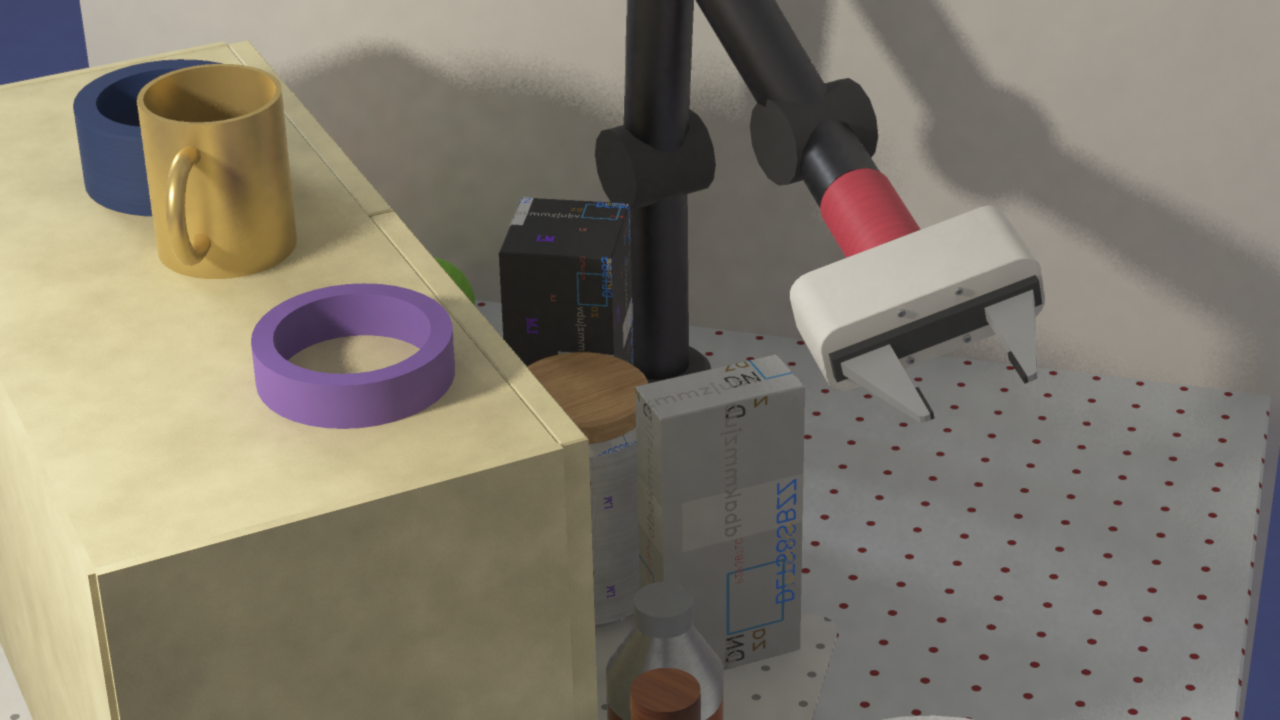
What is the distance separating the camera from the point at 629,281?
1538mm

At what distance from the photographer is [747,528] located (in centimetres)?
140.6

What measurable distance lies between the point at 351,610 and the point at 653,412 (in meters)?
0.258

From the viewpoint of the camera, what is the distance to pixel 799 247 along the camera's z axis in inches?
68.40

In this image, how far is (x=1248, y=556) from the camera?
154.2 centimetres

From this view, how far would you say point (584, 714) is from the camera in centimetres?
125.7

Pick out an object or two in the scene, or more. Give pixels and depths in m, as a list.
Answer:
- mug (218, 170): 1.279 m
- bottle (664, 647): 1.262 m

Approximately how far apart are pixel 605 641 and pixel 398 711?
29.5 centimetres

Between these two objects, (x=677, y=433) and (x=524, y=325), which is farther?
(x=524, y=325)

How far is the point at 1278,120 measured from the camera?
159.9 cm

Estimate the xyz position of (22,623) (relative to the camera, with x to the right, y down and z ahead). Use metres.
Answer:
(-0.333, 0.142, 1.357)

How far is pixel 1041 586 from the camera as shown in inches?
59.83

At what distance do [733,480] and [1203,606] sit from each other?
31.7cm

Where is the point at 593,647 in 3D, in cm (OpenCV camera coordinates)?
(-2.3, 14.1, 123.8)

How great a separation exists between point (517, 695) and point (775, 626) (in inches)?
10.35

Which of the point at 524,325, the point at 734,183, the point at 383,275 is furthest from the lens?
the point at 734,183

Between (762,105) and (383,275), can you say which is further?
(762,105)

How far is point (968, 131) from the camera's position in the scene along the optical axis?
165.9 cm
